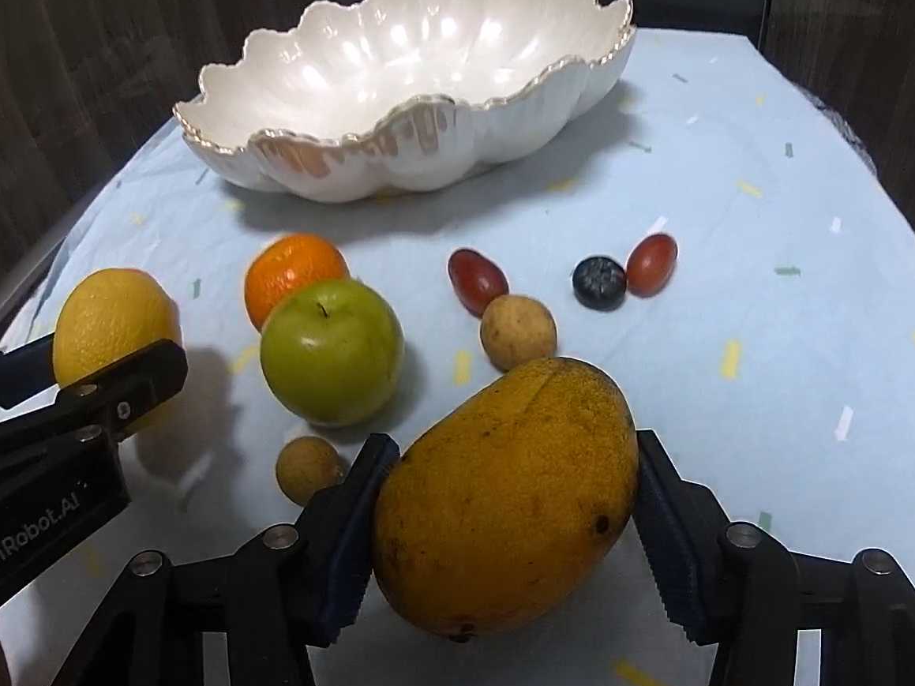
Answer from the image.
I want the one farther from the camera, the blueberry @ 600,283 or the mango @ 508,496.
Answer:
The blueberry, I'd say.
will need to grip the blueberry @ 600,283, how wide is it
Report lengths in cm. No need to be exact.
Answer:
Around 2 centimetres, I'd say.
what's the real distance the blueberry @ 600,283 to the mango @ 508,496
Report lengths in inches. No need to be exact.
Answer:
Looks like 4 inches.
